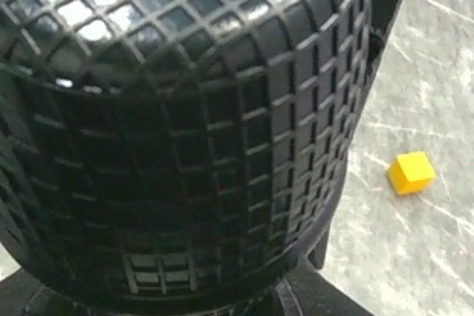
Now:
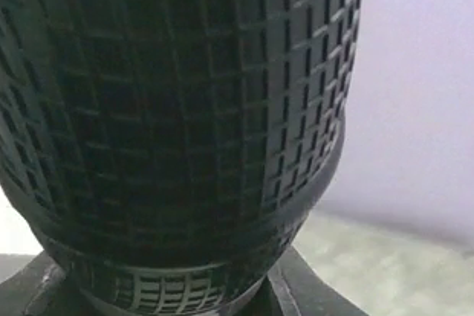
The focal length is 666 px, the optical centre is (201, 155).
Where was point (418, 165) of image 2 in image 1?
out of view
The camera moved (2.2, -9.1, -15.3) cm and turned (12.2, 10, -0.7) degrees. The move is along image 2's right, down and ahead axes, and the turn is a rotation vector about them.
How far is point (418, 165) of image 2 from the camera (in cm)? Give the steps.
Same point in image 1: out of view, so can't triangulate
Depth ≈ 89.7 cm
